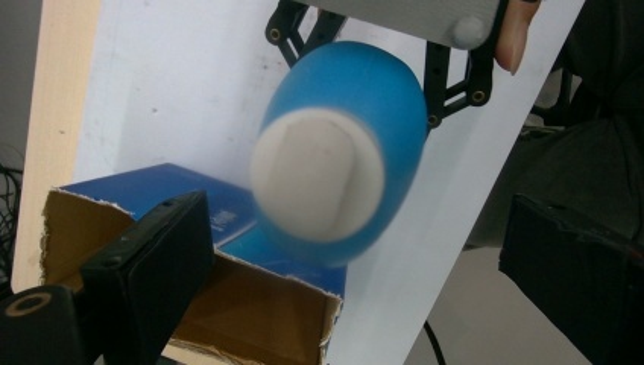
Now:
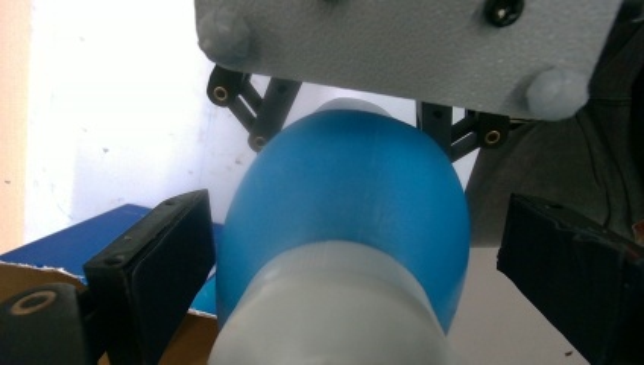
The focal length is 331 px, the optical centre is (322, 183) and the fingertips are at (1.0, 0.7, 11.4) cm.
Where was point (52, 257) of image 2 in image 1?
[106, 194]
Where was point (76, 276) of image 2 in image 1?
[128, 211]
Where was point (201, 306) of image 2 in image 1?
[237, 253]
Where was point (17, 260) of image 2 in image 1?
[78, 192]
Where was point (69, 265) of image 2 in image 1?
[121, 201]
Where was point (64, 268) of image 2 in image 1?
[118, 203]
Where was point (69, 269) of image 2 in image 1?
[121, 205]
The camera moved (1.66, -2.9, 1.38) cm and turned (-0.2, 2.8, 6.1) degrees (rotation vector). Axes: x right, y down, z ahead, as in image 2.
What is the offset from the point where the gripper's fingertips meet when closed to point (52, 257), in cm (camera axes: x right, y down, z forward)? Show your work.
Same point in image 1: (106, 194)
Lens distortion: small
With the camera's turn undone = (106, 194) rotated by (0.2, -2.8, -6.1) degrees = (85, 218)
Shift in y = 218 − 257 = -39 px
Pixels from centre = 218 − 183 = 35 px
Depth = (focal length × move down − pixels from centre × move ahead) ÷ shift = (331 × (-2.9) − 35 × 1.38) ÷ (-39) = (-959.9 − 48.3) ÷ (-39) = -1008.2 ÷ (-39) = 25.9 cm
Right of the camera ≈ -21.4 cm
Down from the camera ≈ 5.9 cm
Offset = (right, down, depth) − fingertips = (-21.4, 5.9, 25.9) − (1.0, 0.7, 11.4) = (-22.4, 5.2, 14.5) cm
Would the fingertips close on that exact spot? no
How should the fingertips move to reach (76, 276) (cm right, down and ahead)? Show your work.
Same point in image 1: (128, 211)
Lens distortion: small
With the camera's turn undone = (128, 211) rotated by (0.2, -2.8, -6.1) degrees = (110, 233)
Shift in y = 233 − 276 = -43 px
Pixels from centre = 233 − 183 = 50 px
Depth = (focal length × move down − pixels from centre × move ahead) ÷ shift = (331 × (-2.9) − 50 × 1.38) ÷ (-43) = (-959.9 − 69) ÷ (-43) = -1028.9 ÷ (-43) = 23.9 cm
Right of the camera ≈ -17.9 cm
Down from the camera ≈ 6.8 cm
Offset = (right, down, depth) − fingertips = (-17.9, 6.8, 23.9) − (1.0, 0.7, 11.4) = (-18.9, 6.1, 12.5) cm
Would the fingertips close on that exact spot? no
